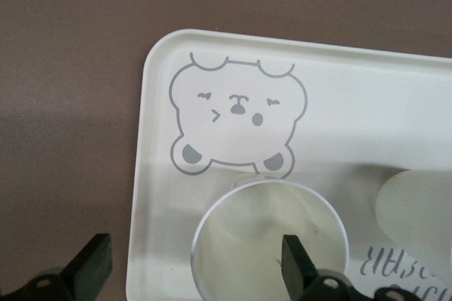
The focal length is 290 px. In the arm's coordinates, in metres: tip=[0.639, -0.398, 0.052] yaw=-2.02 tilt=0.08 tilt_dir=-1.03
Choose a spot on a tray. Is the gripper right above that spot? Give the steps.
Tray: pixel (153, 182)
Where the gripper would land: (196, 250)
Gap right in the image ≈ -0.034 m
Gap up in the image ≈ 0.030 m
Image right, in the arm's axes = (cos(yaw), sin(yaw)) = (cos(-2.02), sin(-2.02)) = (-0.434, -0.901)
Image up, in the arm's axes = (-sin(yaw), cos(yaw)) = (0.901, -0.434)
Move = gap right × image right + gap up × image up = -0.034 × (-0.434, -0.901) + 0.030 × (0.901, -0.434) = (0.042, 0.018) m
Target = tip + move = (0.639, -0.398) + (0.042, 0.018) = (0.681, -0.380) m
Distance to move = √(0.042² + 0.018²) = 0.046 m
Lined up (within 0.02 m)? 0.046 ≥ 0.02, so no
